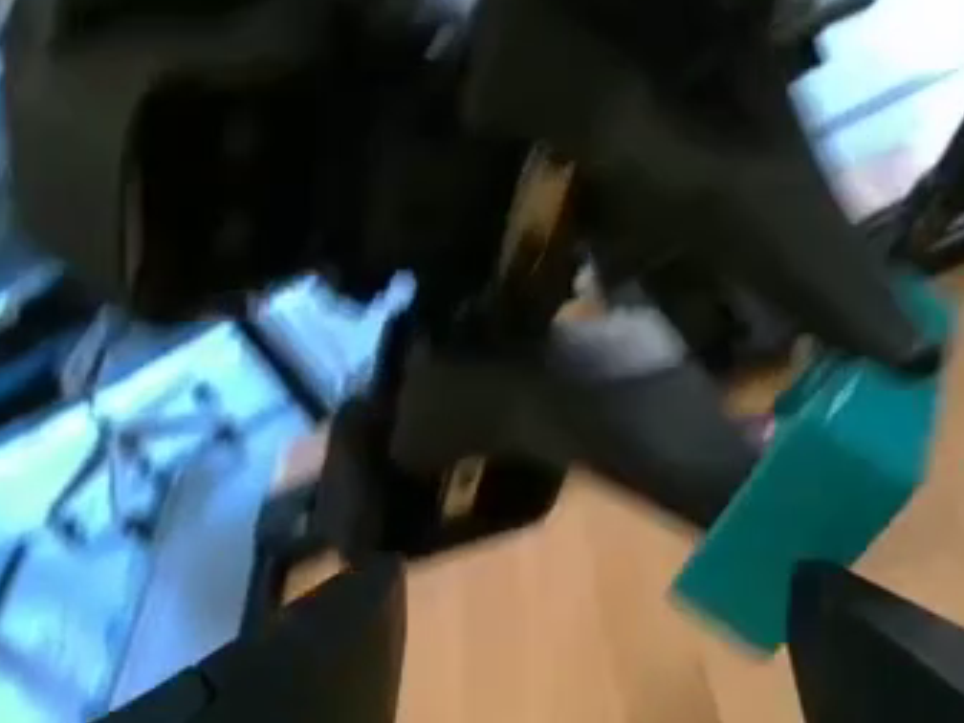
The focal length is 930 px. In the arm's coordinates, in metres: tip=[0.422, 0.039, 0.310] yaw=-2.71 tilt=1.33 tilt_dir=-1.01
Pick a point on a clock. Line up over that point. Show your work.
Clock: pixel (816, 494)
Where the gripper would land: below the picture
Error right in the picture: about 0.028 m
Error up in the picture: about 0.007 m
Picture right, in the arm's axes = (cos(yaw), sin(yaw)) = (cos(-2.71), sin(-2.71)) = (-0.908, -0.418)
Picture up, in the arm's axes = (-sin(yaw), cos(yaw)) = (0.418, -0.908)
Move = error right * picture right + error up * picture up = 0.028 * (-0.908, -0.418) + 0.007 * (0.418, -0.908) = (-0.022, -0.018) m
Target = tip + move = (0.422, 0.039) + (-0.022, -0.018) = (0.400, 0.021) m
Length of the move = sqrt((-0.022)^2 + (-0.018)^2) = 0.028 m
Lined up before the move (within 0.02 m)? 0.028 >= 0.02, so no
